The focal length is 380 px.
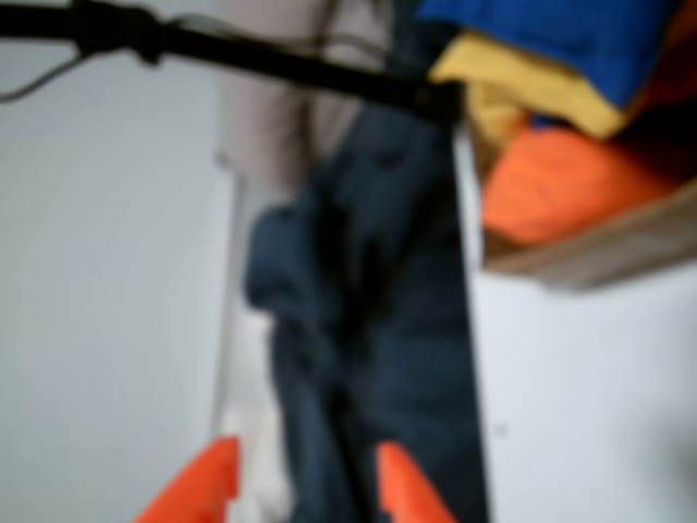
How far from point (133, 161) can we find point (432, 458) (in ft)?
3.393

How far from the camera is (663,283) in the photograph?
0.582 feet

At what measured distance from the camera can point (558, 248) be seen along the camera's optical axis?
0.164 metres

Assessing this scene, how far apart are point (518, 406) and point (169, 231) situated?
1008 millimetres

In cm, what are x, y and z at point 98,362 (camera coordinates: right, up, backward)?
(-66.5, -25.6, -101.7)

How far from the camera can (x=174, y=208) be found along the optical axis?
105.1 centimetres

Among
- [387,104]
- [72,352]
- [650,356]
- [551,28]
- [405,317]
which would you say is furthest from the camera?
[72,352]

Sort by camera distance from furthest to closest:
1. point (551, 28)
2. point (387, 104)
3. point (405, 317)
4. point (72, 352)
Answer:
point (72, 352) > point (405, 317) > point (387, 104) > point (551, 28)

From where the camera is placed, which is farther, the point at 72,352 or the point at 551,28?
the point at 72,352

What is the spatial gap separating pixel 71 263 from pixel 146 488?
0.649 metres

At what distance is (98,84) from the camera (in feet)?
3.316

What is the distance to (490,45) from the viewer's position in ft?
0.526

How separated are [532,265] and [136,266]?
42.49 inches

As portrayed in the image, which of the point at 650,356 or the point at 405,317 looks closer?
the point at 650,356

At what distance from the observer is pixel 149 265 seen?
1.042 metres

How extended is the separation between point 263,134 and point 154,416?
0.822 metres

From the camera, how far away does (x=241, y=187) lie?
1.084 m

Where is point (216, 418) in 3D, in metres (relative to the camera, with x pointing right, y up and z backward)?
(-0.369, -0.431, -1.075)

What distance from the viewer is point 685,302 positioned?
6.62 inches

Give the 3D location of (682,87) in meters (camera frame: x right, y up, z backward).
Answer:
(0.108, 0.058, -0.119)

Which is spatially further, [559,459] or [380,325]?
[380,325]

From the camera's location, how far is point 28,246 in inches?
38.44

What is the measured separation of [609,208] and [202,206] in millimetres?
1060
